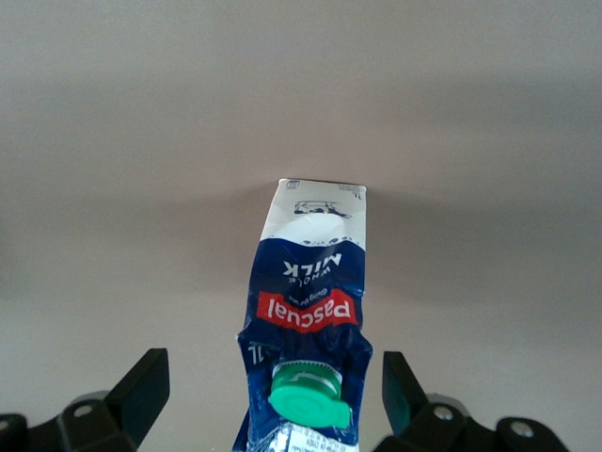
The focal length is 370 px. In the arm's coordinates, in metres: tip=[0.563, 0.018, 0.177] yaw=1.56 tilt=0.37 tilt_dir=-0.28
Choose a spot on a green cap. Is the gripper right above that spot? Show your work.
Green cap: at (306, 386)
Where the gripper would land: (279, 360)
Error right in the image ≈ 0.013 m
Error up in the image ≈ 0.000 m
Image right, in the arm's axes = (cos(yaw), sin(yaw)) = (cos(1.56), sin(1.56)) = (0.011, 1.000)
Image up, in the arm's axes = (-sin(yaw), cos(yaw)) = (-1.000, 0.011)
Move = error right * image right + error up * image up = 0.013 * (0.011, 1.000) + 0.000 * (-1.000, 0.011) = (0.000, 0.013) m
Goal = tip + move = (0.563, 0.018) + (0.000, 0.013) = (0.563, 0.031) m
Distance to move = sqrt(0.000^2 + 0.013^2) = 0.013 m
Lined up (within 0.02 m)? 0.013 < 0.02, so yes
